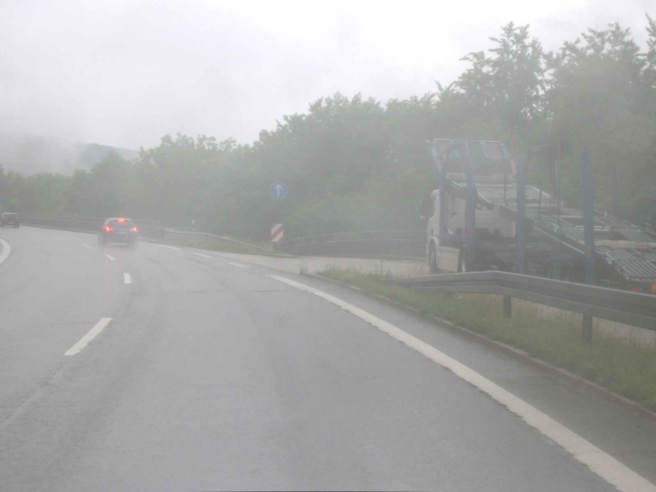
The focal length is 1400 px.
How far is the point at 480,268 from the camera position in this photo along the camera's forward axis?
128 ft

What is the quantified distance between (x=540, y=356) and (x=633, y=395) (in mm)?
3256

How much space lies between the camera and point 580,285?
30.4 meters

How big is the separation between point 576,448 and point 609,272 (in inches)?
770

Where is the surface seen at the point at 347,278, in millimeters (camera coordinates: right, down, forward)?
(460, 771, 33287)

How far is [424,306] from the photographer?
22.8 meters

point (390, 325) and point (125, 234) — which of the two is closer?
point (390, 325)

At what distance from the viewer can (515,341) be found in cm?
1598

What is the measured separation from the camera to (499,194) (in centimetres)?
3900

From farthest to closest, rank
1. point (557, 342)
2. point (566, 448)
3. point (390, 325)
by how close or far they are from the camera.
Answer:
point (390, 325)
point (557, 342)
point (566, 448)

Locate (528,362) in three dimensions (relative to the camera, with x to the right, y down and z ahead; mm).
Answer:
(2140, 1232, 15060)

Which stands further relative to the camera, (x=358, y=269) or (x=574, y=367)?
(x=358, y=269)

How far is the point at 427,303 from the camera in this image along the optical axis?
2281 centimetres

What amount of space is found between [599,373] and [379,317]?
9.93 meters

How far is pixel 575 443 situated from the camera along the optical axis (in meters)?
9.55

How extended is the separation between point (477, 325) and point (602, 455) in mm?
9394

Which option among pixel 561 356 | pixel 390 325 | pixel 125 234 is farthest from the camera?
pixel 125 234

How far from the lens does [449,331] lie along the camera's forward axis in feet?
63.2

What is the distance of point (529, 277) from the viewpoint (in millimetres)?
34341

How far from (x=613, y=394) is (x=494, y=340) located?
5259 millimetres

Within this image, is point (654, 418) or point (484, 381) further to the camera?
point (484, 381)

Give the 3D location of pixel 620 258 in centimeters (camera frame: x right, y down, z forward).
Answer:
(579, 24, 2793)

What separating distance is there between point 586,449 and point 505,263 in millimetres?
29169
